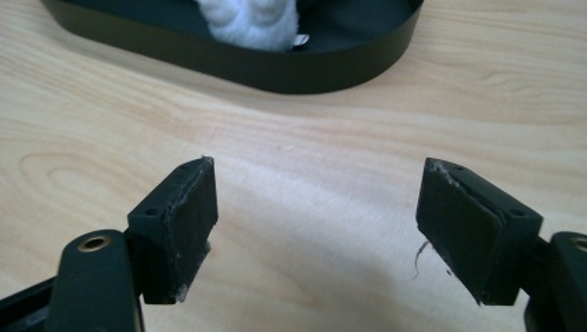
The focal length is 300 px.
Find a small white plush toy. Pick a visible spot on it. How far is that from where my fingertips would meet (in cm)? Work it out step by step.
Where the fingertips would meet: at (316, 183), depth ≈ 11.2 cm
Small white plush toy: at (254, 24), depth ≈ 16.0 cm
Ahead = object depth - fingertip depth = 16.0 - 11.2 = 4.8 cm
Right of the fingertips ≈ -3.0 cm
Down from the fingertips ≈ -8.2 cm
Straight-line distance = sqrt(ahead^2 + right^2 + down^2) = sqrt(4.8^2 + (-3.0)^2 + (-8.2)^2) = 10.0 cm
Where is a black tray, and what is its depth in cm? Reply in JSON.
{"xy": [359, 31], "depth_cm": 20.1}
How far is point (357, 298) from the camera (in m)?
0.12
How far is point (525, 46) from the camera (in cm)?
18.8
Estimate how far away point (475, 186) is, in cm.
7.7
